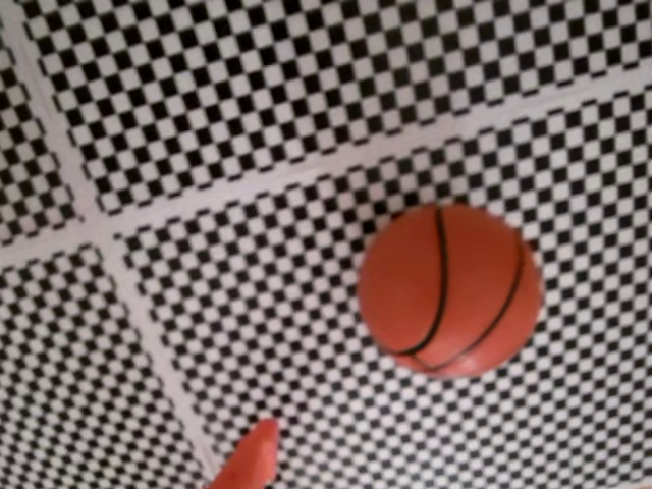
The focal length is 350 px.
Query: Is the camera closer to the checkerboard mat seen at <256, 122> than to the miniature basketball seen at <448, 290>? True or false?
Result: false
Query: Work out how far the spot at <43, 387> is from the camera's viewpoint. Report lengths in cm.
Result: approx. 17.4 cm
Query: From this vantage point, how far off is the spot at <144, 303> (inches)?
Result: approx. 6.2 in
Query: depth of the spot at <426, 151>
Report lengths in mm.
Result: approx. 136 mm
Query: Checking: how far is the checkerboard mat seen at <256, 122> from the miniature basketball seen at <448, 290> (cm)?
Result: approx. 9.0 cm
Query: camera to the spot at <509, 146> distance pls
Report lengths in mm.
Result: approx. 135 mm
